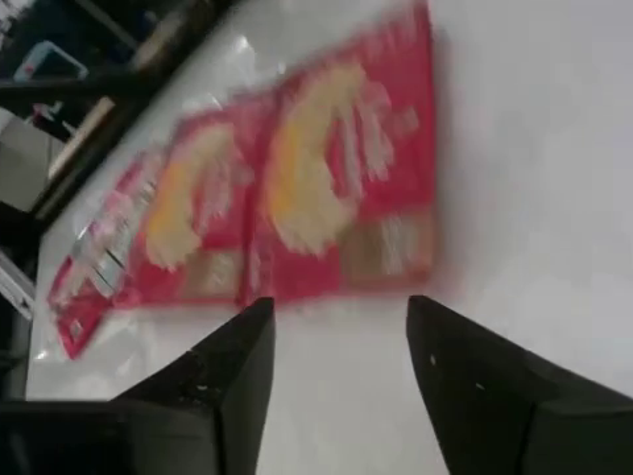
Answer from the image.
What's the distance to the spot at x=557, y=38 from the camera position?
Approximately 18.0 cm.
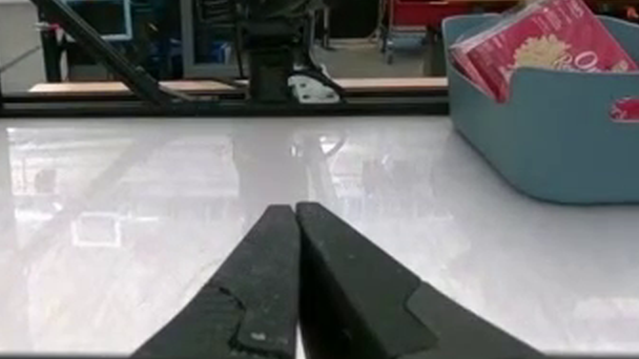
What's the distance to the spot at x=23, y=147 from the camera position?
Approximately 62.8 cm.
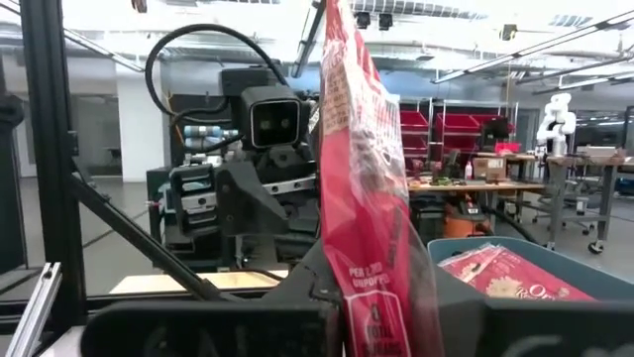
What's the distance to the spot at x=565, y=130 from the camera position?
Approximately 279.8 cm.
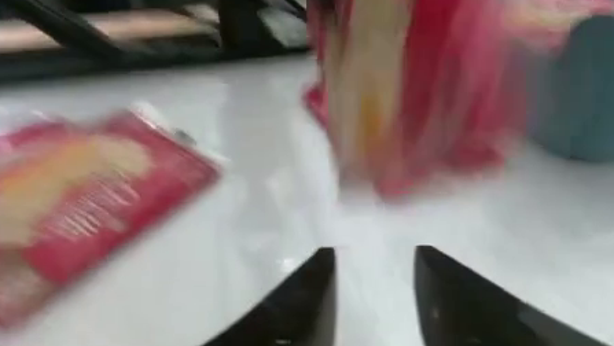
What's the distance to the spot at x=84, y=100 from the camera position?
Approximately 42.0 cm.
